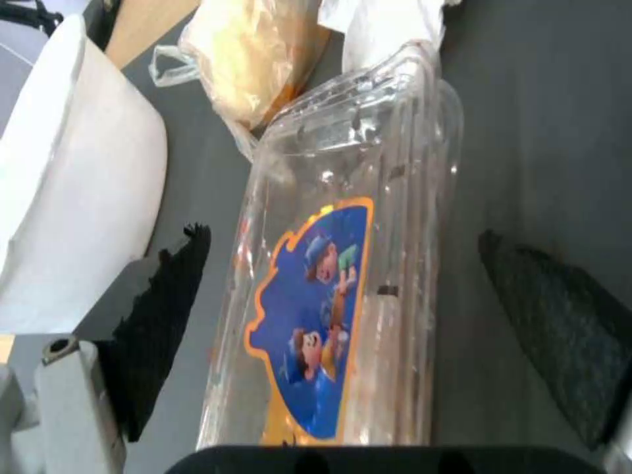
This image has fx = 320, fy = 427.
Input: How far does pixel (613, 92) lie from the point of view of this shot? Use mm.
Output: 118
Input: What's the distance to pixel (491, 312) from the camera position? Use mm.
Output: 123
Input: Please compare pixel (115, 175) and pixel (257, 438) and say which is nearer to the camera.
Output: pixel (257, 438)
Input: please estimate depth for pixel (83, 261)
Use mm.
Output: 241
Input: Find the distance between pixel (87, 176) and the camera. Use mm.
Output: 232
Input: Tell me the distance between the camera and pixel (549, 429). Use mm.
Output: 105
